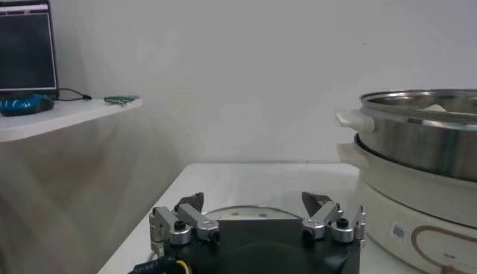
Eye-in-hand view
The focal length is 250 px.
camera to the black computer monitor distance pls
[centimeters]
64.8 cm
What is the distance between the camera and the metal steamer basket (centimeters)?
27.5 cm
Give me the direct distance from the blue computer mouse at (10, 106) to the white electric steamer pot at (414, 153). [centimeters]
60.4 cm
